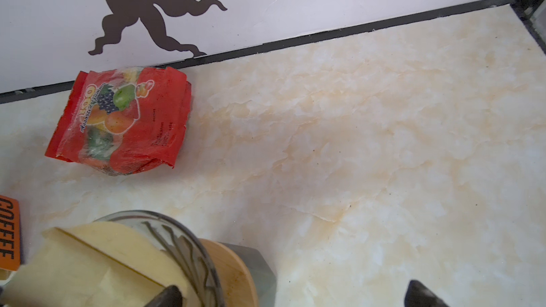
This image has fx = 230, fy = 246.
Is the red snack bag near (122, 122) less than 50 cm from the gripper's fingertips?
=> yes
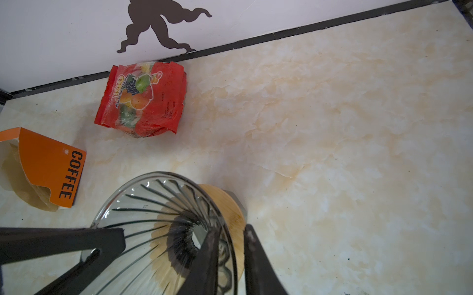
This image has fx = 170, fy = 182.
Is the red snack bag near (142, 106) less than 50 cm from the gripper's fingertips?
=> yes
